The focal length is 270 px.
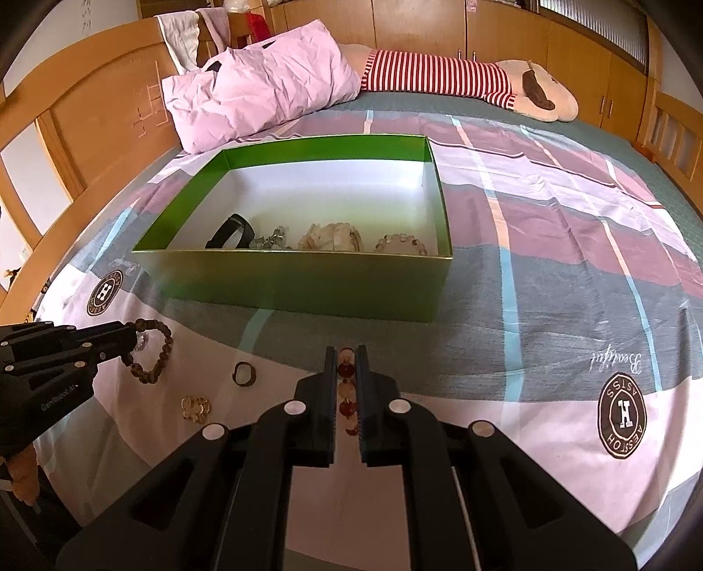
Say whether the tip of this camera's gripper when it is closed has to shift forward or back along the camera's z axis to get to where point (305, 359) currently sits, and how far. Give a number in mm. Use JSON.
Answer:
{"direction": "forward", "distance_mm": 69}

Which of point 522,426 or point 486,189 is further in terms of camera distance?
point 486,189

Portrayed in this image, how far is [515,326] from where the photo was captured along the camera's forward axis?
0.633 ft

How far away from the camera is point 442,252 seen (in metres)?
0.178

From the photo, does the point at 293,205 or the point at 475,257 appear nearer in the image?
the point at 475,257

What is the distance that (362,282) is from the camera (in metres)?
0.179

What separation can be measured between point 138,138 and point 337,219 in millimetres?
611

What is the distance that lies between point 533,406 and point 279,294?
0.214 meters

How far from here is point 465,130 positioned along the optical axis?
1.535 feet

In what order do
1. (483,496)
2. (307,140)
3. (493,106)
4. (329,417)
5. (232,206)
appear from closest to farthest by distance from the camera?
(483,496), (329,417), (307,140), (232,206), (493,106)

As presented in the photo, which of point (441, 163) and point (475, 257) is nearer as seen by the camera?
point (475, 257)

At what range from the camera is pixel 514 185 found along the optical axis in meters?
0.322

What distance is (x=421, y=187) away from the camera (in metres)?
0.323

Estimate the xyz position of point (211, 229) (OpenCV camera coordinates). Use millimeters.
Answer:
(-177, -75, 319)

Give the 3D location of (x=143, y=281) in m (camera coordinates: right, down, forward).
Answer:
(-0.254, -0.006, 0.268)

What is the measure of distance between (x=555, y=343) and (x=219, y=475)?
9.56 inches

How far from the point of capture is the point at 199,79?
47.3cm

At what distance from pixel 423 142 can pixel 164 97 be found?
27.34 inches

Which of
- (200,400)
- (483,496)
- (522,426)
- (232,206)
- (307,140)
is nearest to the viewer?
(483,496)

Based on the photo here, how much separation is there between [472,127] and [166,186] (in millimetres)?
659

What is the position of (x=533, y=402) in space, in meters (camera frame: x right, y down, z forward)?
(0.138, 0.086, 0.151)

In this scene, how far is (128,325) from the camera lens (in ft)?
0.496

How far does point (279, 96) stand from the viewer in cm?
52.3

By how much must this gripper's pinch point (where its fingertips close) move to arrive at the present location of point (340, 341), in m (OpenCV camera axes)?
(-0.006, 0.005, 0.075)

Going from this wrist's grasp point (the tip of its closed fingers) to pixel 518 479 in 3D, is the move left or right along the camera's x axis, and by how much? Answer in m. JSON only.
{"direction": "right", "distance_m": 0.042}

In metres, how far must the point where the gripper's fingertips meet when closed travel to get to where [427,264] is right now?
0.074

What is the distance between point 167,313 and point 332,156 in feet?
0.872
